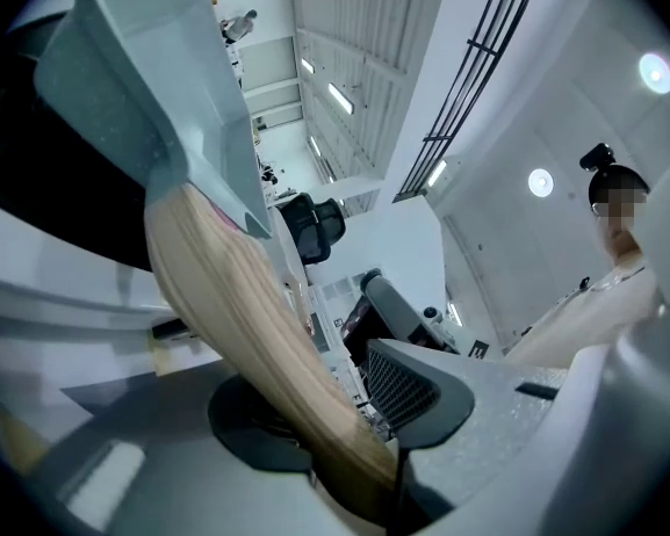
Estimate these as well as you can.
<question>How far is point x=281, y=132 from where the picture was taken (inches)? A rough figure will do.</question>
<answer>169 inches</answer>
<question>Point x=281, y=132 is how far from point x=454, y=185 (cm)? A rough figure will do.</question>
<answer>514 centimeters</answer>
